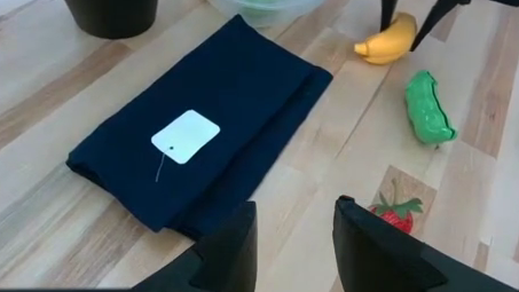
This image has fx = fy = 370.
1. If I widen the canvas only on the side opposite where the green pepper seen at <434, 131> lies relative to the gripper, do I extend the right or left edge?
left
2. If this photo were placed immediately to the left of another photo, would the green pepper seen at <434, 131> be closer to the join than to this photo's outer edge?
yes
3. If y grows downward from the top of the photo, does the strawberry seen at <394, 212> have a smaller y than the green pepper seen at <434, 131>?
no
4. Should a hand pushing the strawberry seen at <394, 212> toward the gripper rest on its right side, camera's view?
yes
